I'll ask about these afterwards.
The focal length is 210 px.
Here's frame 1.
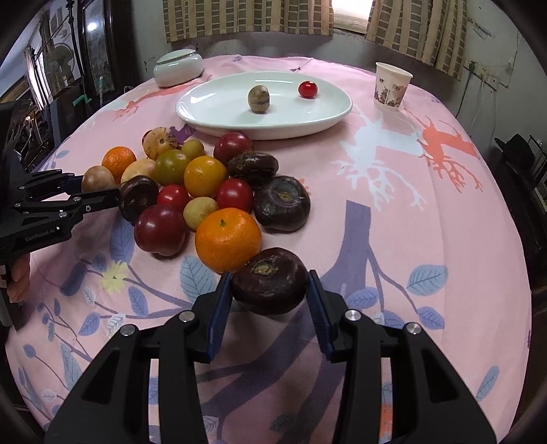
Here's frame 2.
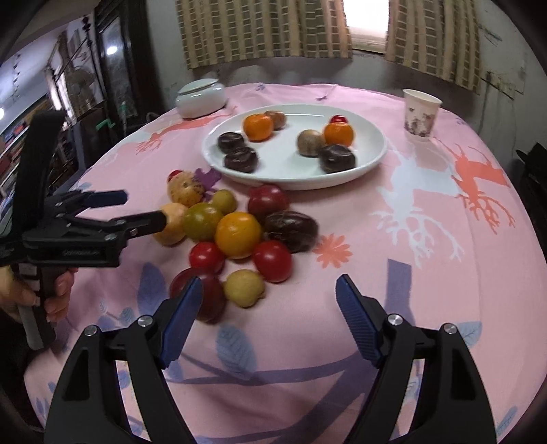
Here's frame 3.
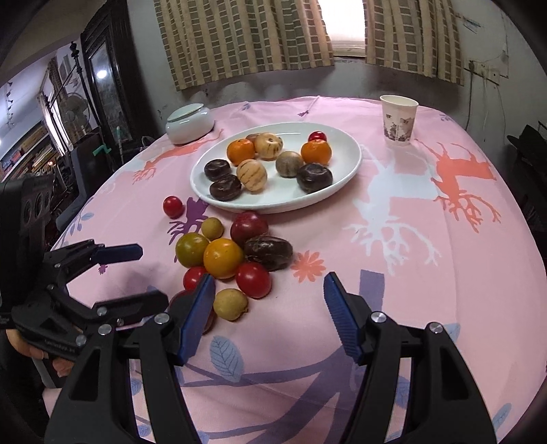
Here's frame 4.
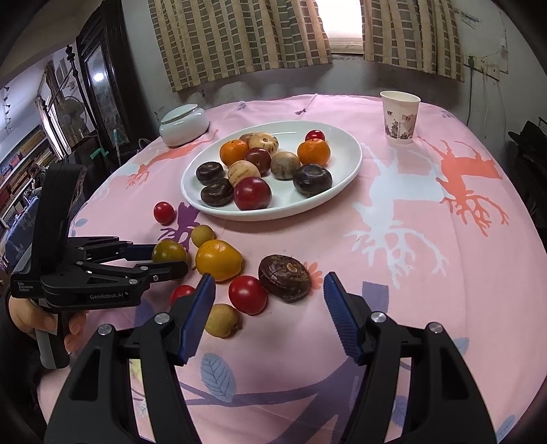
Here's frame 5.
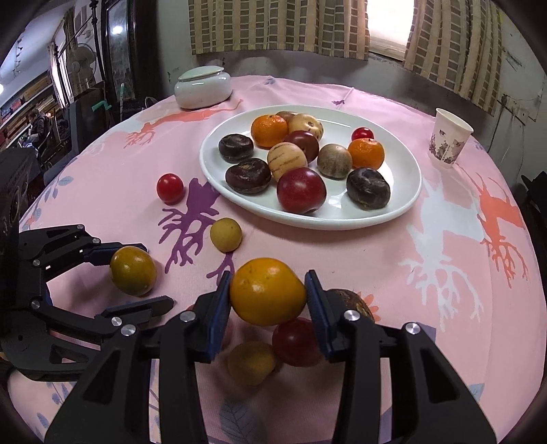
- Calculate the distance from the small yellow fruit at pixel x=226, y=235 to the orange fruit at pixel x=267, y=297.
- It's about 7.3 centimetres.
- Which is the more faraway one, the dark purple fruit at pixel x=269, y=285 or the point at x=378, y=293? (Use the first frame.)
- The point at x=378, y=293 is more distant.
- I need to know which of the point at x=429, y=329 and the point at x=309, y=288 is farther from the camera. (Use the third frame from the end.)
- The point at x=309, y=288 is more distant.
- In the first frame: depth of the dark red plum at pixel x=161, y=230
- 13.0 centimetres.
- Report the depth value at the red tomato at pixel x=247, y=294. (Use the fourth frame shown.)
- About 15.1 centimetres.
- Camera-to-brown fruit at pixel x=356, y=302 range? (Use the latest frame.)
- It's roughly 11.6 centimetres from the lens.
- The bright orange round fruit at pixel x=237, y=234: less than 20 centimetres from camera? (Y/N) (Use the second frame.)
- Y.
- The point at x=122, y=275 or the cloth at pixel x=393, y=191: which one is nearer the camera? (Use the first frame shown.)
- Pretty sure it's the point at x=122, y=275.
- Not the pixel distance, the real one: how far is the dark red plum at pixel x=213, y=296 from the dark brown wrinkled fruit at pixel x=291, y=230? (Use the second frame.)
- It comes to 7.2 centimetres.
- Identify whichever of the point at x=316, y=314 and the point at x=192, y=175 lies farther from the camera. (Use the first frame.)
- I think the point at x=192, y=175.
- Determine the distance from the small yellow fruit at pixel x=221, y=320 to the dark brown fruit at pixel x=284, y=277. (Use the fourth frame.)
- Straight line: 5.8 centimetres.
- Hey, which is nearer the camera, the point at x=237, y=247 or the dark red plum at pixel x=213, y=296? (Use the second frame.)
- Going with the dark red plum at pixel x=213, y=296.
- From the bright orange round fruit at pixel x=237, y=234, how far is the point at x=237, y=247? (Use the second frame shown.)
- ~1.0 centimetres
